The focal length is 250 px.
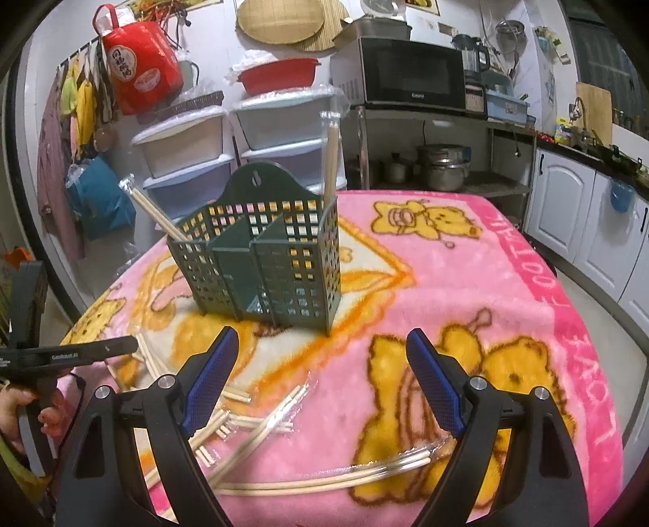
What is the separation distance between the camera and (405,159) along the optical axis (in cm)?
107.7

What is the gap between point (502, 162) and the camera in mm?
1232

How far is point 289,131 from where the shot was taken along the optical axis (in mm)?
695

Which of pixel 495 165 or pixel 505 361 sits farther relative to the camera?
pixel 495 165

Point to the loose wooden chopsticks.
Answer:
(326, 484)

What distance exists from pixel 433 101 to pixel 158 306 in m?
0.969

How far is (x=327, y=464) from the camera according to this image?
139 millimetres

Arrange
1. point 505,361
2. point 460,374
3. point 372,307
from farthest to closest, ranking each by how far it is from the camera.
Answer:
point 372,307 > point 505,361 > point 460,374

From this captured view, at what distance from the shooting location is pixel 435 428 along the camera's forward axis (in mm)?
149

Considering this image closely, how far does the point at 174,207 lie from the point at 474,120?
4.030 ft

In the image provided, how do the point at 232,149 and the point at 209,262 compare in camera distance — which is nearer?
the point at 209,262

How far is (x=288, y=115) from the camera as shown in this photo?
0.657 metres

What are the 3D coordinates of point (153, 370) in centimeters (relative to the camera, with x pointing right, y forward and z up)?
(-18.4, 20.9, -11.4)

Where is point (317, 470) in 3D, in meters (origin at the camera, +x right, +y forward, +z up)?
(-0.003, 0.135, -0.147)

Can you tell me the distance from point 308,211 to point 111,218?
1.061 m

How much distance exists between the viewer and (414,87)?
644 millimetres

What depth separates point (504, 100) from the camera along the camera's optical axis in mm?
791

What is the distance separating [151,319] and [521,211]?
5.902ft
